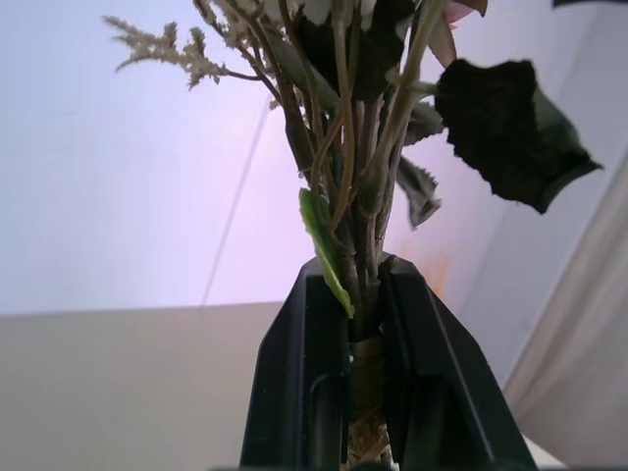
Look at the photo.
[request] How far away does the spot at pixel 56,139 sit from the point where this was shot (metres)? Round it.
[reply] 0.48 m from the camera.
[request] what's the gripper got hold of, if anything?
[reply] the stems of a bouquet
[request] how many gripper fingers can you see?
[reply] There are two gripper fingers in view.
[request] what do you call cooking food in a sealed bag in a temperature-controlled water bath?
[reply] sous vide
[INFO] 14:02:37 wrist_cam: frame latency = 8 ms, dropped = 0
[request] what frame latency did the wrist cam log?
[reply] 8 ms
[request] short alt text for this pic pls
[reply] Bouquet stems held between black gripper fingers
